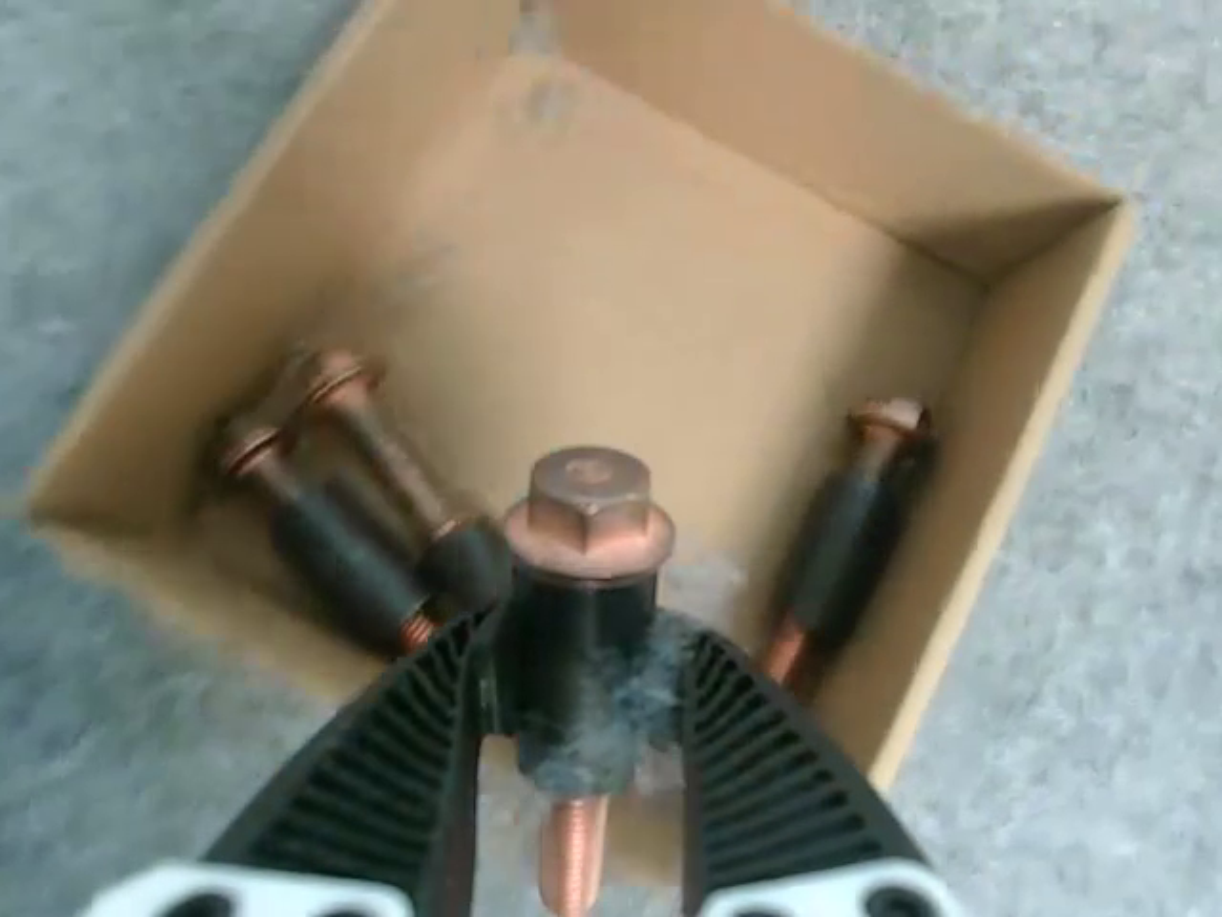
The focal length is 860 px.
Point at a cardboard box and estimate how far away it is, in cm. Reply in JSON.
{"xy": [680, 234], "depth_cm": 22.1}
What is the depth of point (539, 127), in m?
0.224
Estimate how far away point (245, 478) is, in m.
0.188
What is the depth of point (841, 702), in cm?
17.7
